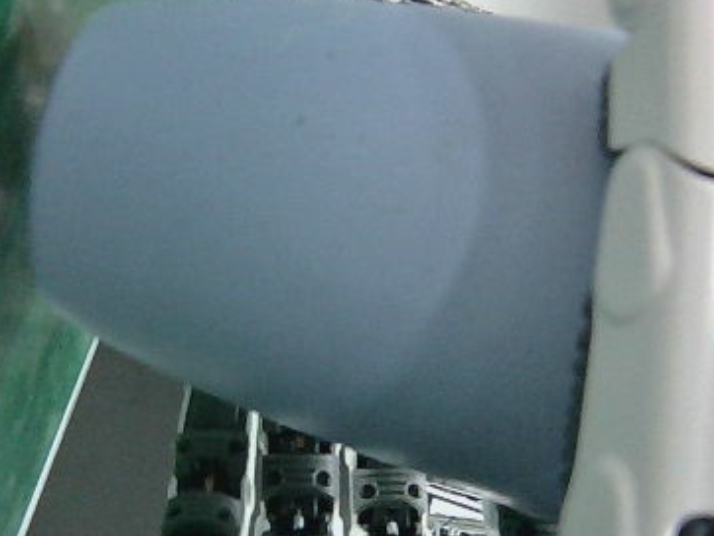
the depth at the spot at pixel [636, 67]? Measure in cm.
10.1 centimetres
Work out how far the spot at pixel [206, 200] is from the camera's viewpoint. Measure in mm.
121 millimetres
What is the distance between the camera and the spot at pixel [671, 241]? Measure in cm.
8.4 centimetres
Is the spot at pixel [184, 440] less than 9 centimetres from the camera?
no
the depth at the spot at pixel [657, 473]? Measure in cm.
8.0 centimetres
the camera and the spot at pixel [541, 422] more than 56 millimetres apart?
yes
